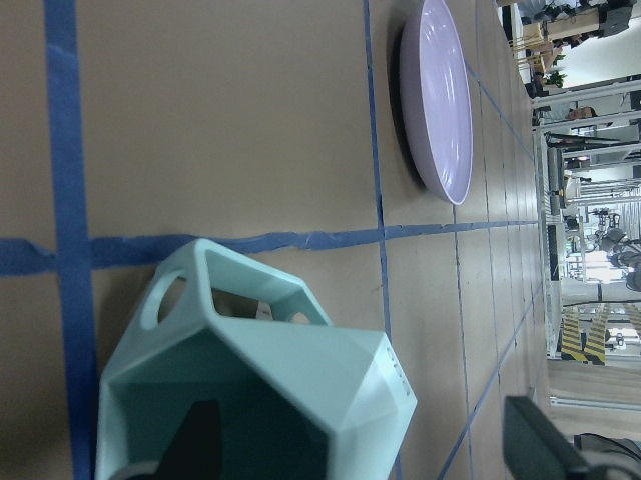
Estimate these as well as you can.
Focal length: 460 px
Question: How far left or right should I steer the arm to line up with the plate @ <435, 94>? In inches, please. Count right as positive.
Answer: 4

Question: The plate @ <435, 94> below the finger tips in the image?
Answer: no

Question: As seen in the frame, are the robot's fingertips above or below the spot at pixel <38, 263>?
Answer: below

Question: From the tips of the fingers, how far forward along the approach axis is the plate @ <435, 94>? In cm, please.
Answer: 35

